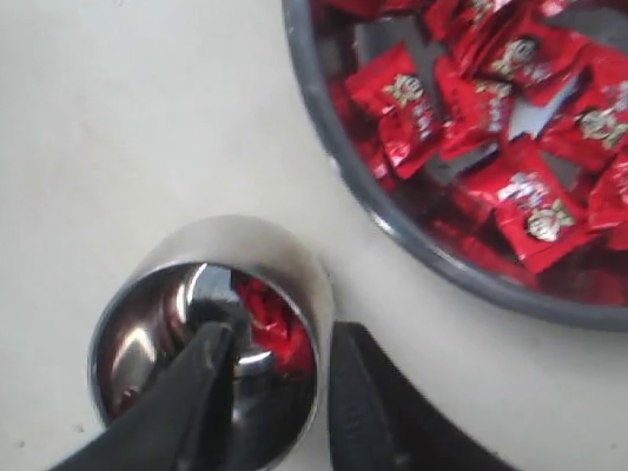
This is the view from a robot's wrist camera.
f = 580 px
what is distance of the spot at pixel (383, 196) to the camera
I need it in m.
0.195 metres.

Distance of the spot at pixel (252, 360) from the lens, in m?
0.219 metres.

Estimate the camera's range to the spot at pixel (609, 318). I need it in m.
0.200 metres.

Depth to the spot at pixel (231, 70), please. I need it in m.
0.224 metres.

